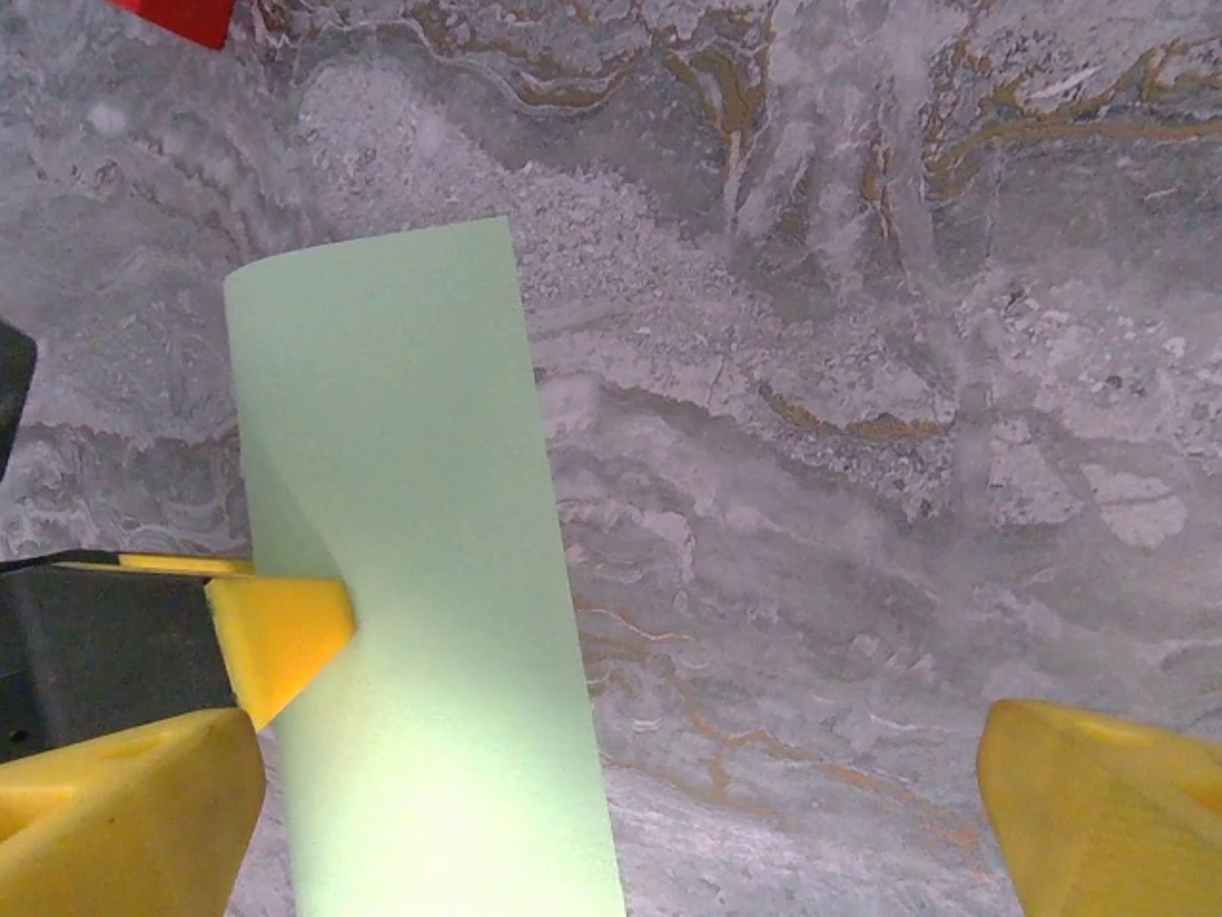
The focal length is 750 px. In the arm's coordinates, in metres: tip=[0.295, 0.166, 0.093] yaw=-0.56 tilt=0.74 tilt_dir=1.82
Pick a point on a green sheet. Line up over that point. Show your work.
Green sheet: pixel (472, 744)
Where the gripper would land: (821, 636)
Gap right in the picture ≈ -0.092 m
Gap up in the picture ≈ -0.034 m
Picture right, in the arm's axes = (cos(yaw), sin(yaw)) = (cos(-0.56), sin(-0.56)) = (0.847, -0.531)
Picture up, in the arm's axes = (-sin(yaw), cos(yaw)) = (0.531, 0.847)
Move = gap right × picture right + gap up × picture up = -0.092 × (0.847, -0.531) + (-0.034) × (0.531, 0.847) = (-0.096, 0.020) m
New position = tip + move = (0.295, 0.166) + (-0.096, 0.020) = (0.199, 0.186) m
Length of the move = √((-0.096)² + 0.020²) = 0.098 m
Lined up to begin with (within 0.02 m)? 0.098 ≥ 0.02, so no
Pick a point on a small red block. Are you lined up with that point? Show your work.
Small red block: pixel (201, 29)
Where the gripper would land: (821, 636)
Gap right in the picture ≈ -0.210 m
Gap up in the picture ≈ 0.200 m
Picture right, in the arm's axes = (cos(yaw), sin(yaw)) = (cos(-0.56), sin(-0.56)) = (0.847, -0.531)
Picture up, in the arm's axes = (-sin(yaw), cos(yaw)) = (0.531, 0.847)
Move = gap right × picture right + gap up × picture up = -0.210 × (0.847, -0.531) + 0.200 × (0.531, 0.847) = (-0.072, 0.281) m
New position = tip + move = (0.295, 0.166) + (-0.072, 0.281) = (0.223, 0.447) m
Length of the move = √((-0.072)² + 0.281²) = 0.290 m
Lined up (within 0.02 m)? 0.290 ≥ 0.02, so no
